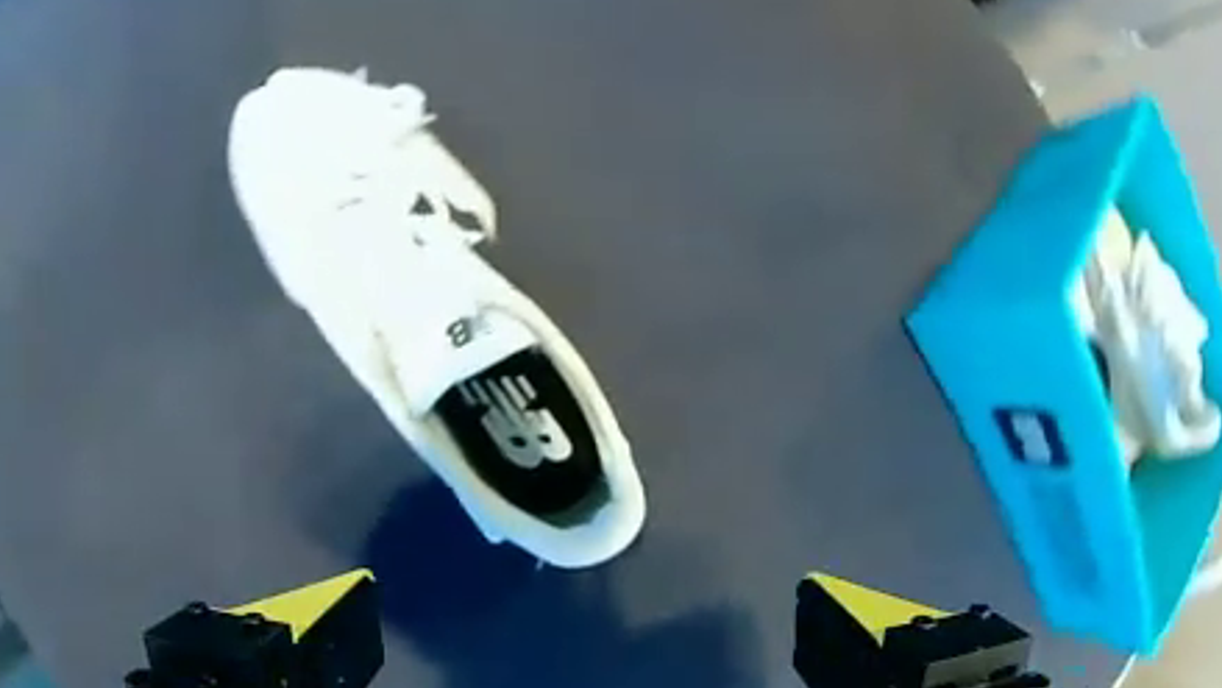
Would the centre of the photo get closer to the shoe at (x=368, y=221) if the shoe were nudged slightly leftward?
No
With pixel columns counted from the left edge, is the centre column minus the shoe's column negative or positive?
Positive
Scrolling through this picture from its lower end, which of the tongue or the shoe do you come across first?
The tongue
